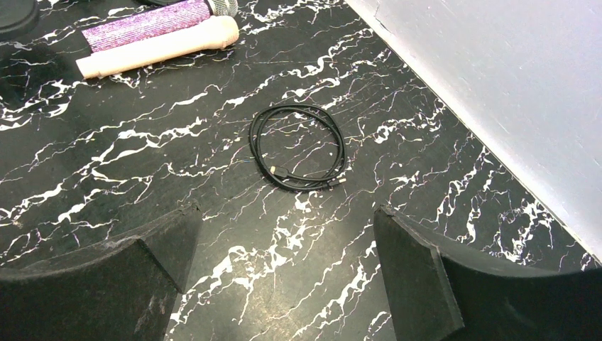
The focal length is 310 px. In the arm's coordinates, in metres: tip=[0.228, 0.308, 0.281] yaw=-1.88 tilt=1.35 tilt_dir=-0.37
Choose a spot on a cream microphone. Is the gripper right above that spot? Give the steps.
Cream microphone: at (211, 35)
Spot straight below the gripper: (239, 282)
Error right in the image ≈ -0.076 m
Error up in the image ≈ 0.357 m
Image right, in the arm's axes = (cos(yaw), sin(yaw)) = (cos(-1.88), sin(-1.88)) = (-0.304, -0.953)
Image up, in the arm's axes = (-sin(yaw), cos(yaw)) = (0.953, -0.304)
Move = error right * image right + error up * image up = -0.076 * (-0.304, -0.953) + 0.357 * (0.953, -0.304) = (0.363, -0.036) m
New position = tip + move = (0.228, 0.308) + (0.363, -0.036) = (0.591, 0.272) m
Distance to move = sqrt(0.363^2 + (-0.036)^2) = 0.365 m
Lined up (within 0.02 m)? 0.365 >= 0.02, so no
